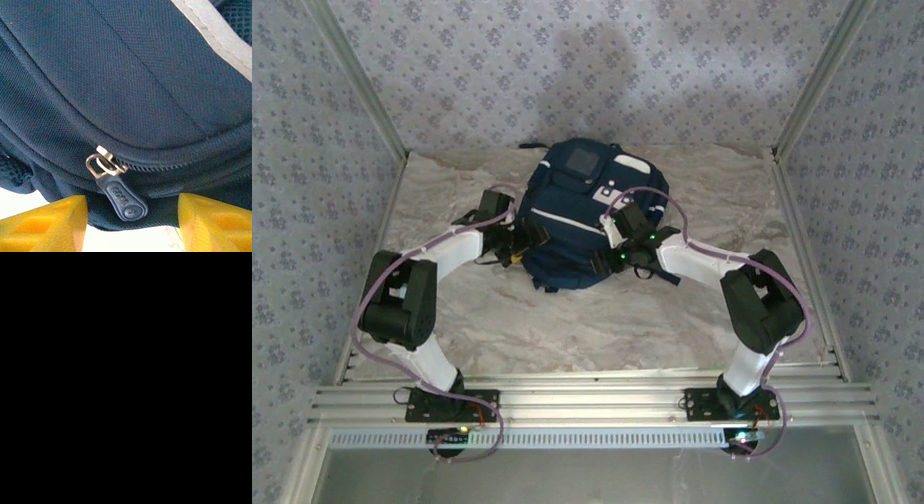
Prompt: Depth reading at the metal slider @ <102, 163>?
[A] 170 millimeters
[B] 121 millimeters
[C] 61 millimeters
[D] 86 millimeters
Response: [D]

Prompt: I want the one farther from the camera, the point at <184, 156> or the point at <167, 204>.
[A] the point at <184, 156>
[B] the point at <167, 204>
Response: [B]

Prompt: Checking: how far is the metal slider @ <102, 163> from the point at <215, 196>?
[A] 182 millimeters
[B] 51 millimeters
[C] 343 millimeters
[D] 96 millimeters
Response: [B]

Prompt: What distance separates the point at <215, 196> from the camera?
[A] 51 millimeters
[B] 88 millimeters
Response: [B]

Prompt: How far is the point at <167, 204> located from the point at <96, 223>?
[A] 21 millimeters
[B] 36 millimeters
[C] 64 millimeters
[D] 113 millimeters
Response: [B]

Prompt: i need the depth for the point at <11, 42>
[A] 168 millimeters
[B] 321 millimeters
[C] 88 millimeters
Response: [C]

